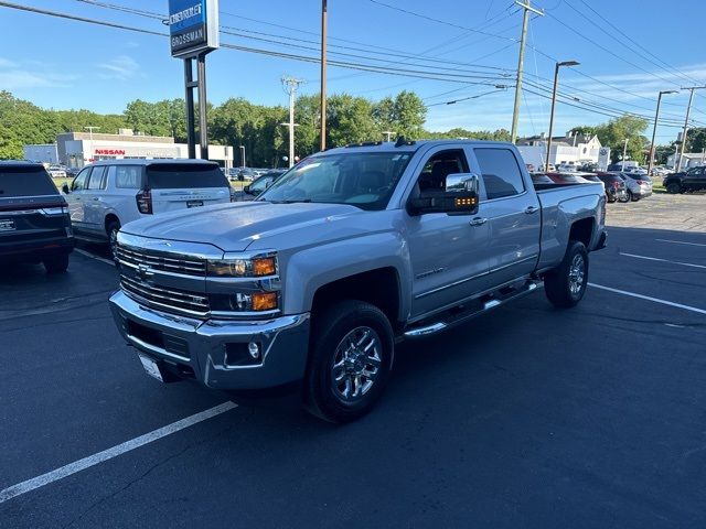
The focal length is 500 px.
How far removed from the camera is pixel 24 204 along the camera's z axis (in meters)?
7.45

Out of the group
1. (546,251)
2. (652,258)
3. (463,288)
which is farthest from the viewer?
(652,258)

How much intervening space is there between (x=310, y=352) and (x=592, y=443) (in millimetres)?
1978

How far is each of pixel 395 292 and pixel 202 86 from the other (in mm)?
13263

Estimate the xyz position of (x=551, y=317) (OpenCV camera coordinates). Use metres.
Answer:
(2.45, 0.66, 6.22)

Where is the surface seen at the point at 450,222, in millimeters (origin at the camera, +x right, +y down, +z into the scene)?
(828, -360, 4270)

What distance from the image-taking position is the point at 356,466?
3.11 m

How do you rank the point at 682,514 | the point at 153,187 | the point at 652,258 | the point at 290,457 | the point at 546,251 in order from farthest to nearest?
the point at 652,258
the point at 153,187
the point at 546,251
the point at 290,457
the point at 682,514

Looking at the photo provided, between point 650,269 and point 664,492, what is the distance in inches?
304

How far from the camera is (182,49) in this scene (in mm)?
15016

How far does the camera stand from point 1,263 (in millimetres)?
7402

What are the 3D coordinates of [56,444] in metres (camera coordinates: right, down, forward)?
(-1.97, 1.20, 3.35)

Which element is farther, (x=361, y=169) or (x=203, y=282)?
(x=361, y=169)

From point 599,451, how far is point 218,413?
266 centimetres

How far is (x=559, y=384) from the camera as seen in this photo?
430cm

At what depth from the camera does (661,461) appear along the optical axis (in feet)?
10.4

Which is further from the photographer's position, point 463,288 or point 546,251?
point 546,251

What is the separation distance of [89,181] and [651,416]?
421 inches

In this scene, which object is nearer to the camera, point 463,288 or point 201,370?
point 201,370

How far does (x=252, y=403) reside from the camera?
3.95 meters

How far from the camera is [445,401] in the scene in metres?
3.98

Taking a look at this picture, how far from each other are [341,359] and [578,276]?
14.5 feet

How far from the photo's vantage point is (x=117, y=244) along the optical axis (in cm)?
376
